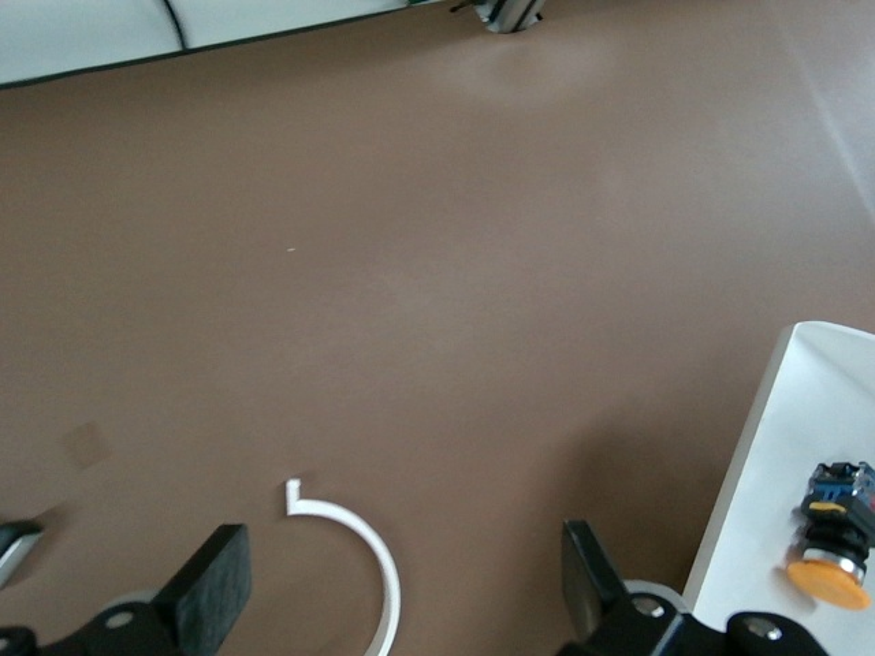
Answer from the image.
[request] How far left/right must the TCP travel to sit in line with the button @ <834, 535>?
[1] right 28.1 cm
[2] left 28.1 cm
[reply] [1] right 28.1 cm
[request] Is the drawer @ <779, 494> found on the right side of the jaws from the camera's view?
[1] Yes
[2] No
[reply] [1] Yes
[request] Do the fingers need to come up or go down in the wrist cam's view to aim at the button @ <834, 535>?
[1] down
[2] up
[reply] [1] down
